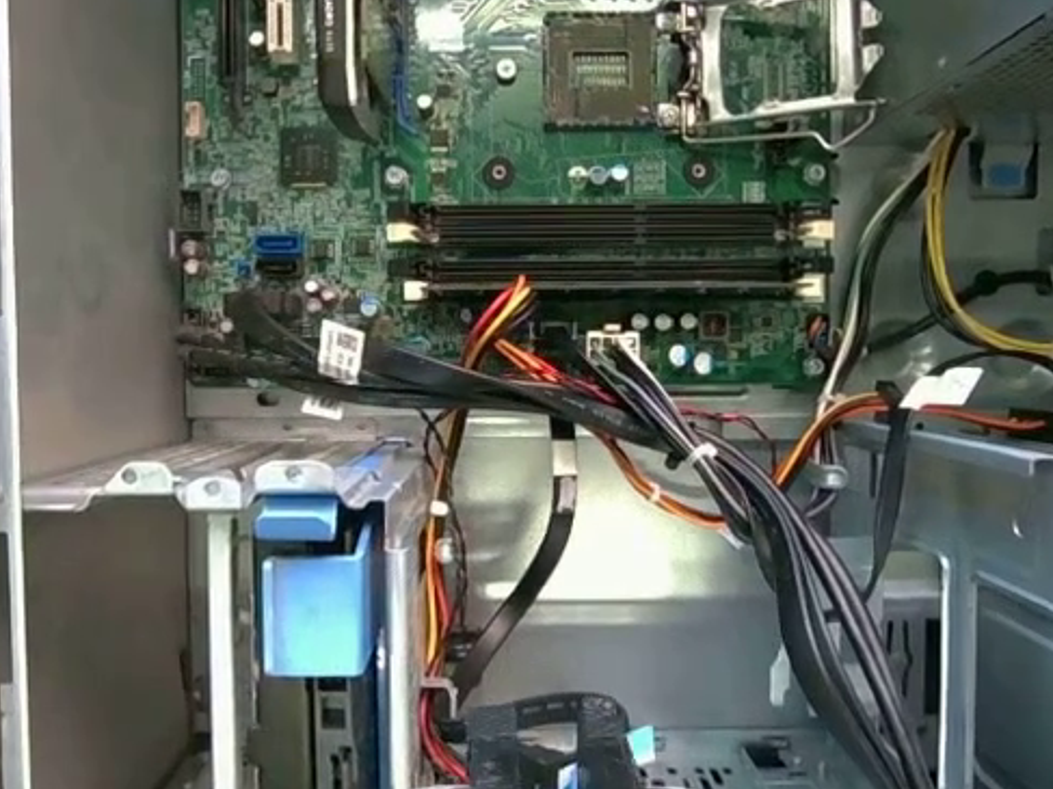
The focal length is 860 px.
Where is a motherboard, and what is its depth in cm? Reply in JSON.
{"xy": [440, 63], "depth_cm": 32.0}
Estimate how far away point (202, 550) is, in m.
0.341
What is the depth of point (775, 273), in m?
0.314
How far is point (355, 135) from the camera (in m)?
0.286
